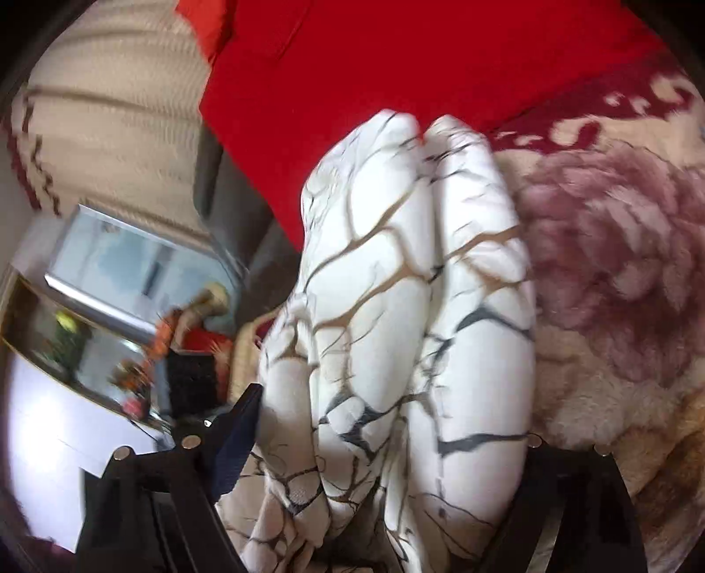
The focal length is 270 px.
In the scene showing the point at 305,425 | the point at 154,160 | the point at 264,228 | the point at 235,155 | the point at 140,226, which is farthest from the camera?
the point at 140,226

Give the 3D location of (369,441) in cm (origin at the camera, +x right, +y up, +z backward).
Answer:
(0.4, -4.1, -7.9)

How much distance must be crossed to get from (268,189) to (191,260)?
1.011m

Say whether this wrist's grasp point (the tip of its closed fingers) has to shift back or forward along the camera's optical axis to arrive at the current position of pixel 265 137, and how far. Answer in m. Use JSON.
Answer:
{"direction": "forward", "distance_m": 0.274}

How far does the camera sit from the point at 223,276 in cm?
117.9

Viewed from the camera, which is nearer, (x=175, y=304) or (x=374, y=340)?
(x=374, y=340)

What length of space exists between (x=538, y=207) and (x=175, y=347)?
0.971 metres

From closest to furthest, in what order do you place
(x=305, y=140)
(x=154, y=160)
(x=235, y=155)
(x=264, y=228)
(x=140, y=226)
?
(x=305, y=140), (x=235, y=155), (x=264, y=228), (x=154, y=160), (x=140, y=226)

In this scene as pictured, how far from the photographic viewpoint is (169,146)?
0.710 metres

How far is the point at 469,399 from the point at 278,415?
2.50 inches

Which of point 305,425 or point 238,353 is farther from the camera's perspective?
point 238,353

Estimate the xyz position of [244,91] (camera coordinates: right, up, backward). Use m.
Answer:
(-0.215, 0.417, -0.360)

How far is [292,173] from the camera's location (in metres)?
0.417

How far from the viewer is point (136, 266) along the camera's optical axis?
1.046 m

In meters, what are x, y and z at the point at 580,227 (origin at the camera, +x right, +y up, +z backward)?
(0.097, 0.036, -0.085)

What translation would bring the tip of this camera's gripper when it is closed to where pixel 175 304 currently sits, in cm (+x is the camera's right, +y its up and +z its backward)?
(-91.1, 6.2, -101.6)

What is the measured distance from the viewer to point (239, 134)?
43.4cm

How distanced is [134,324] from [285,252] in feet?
3.462

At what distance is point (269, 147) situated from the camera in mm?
414

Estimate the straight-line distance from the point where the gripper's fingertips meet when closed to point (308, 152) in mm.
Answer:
384

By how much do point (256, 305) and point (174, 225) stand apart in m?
0.766

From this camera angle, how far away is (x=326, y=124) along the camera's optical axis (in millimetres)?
329

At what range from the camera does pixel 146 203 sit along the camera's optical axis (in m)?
0.976

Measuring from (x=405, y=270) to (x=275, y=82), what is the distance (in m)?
0.469

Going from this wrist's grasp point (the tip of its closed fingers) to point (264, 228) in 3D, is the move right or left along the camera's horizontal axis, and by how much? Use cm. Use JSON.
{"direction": "left", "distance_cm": 22.5}

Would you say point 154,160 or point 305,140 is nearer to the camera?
point 305,140

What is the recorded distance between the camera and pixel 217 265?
1286 mm
